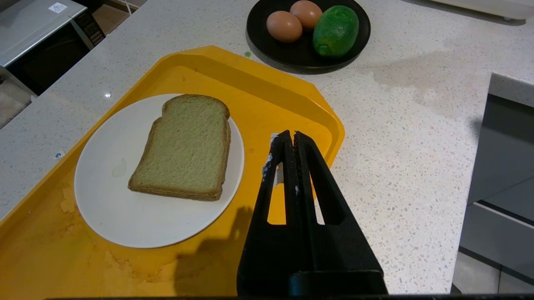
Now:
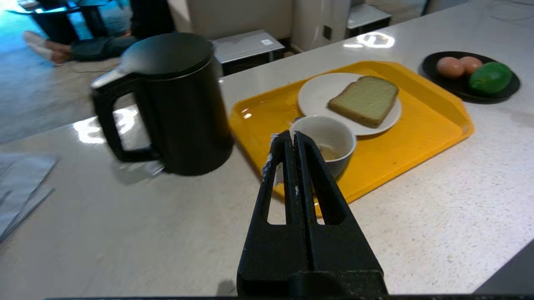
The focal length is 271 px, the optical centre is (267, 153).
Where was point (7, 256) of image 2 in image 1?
out of view
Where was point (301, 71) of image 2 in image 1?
[189, 39]
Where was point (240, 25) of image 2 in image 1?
out of view
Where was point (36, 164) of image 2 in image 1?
out of view
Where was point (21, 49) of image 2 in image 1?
out of view
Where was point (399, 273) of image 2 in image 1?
out of view
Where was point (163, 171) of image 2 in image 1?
out of view
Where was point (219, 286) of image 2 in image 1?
out of view
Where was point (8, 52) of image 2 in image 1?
out of view
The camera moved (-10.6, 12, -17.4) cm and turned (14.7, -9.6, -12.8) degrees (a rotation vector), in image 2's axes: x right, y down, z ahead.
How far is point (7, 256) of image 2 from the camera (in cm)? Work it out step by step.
Match in image 1: out of view, so can't triangulate
Depth ≈ 37.9 cm
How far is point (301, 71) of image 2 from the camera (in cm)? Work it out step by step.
Match in image 1: (189, 39)
Lens distortion: small
With the camera's turn undone = (189, 39) rotated by (-14.7, 9.6, 12.8) degrees = (257, 108)
Shift in x = 257 - 301 = -44 px
Pixels from centre = 257 - 267 = -10 px
Depth = (focal length · move right - pixels from centre · move ahead) / shift = (271 · (-10.6) - (-10) · (-17.4)) / (-44) = (-2872.6 - 174) / (-44) = -3046.6 / (-44) = 69.2 cm
